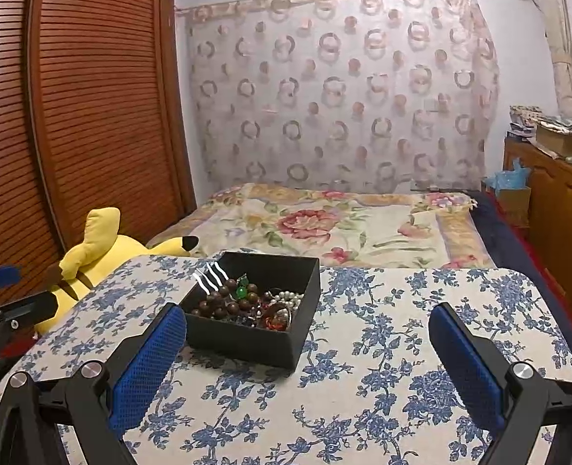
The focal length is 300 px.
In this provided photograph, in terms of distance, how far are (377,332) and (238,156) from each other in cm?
218.6

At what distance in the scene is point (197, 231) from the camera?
3.872ft

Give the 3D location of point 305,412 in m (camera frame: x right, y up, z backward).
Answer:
(0.014, -0.160, -0.233)

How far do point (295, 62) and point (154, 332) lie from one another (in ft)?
7.230

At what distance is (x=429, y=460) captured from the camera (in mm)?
166

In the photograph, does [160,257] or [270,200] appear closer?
[160,257]

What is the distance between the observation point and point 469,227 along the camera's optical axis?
1061mm

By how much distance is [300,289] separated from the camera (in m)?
0.374

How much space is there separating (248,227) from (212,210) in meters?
0.248

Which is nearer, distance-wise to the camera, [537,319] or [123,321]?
[537,319]

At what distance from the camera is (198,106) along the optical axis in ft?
7.266

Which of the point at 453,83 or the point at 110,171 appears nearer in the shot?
the point at 110,171

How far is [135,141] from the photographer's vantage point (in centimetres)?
112.5

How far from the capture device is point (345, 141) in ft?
6.800

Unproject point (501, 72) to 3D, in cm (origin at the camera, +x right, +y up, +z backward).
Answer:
(153.4, 115.3, -152.4)

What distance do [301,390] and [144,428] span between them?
0.159 m

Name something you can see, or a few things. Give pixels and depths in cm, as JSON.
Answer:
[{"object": "box", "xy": [250, 341], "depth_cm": 27.4}]

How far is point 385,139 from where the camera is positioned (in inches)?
78.35
